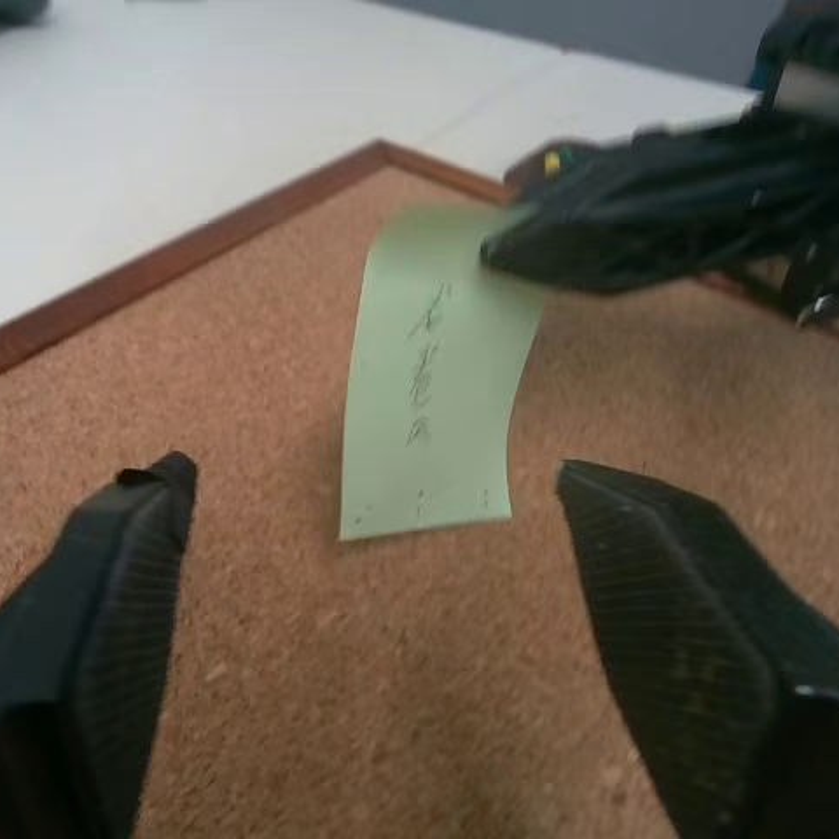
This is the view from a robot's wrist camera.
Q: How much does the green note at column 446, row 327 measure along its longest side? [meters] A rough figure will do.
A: 0.07 m
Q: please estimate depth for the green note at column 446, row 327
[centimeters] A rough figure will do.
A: 15 cm
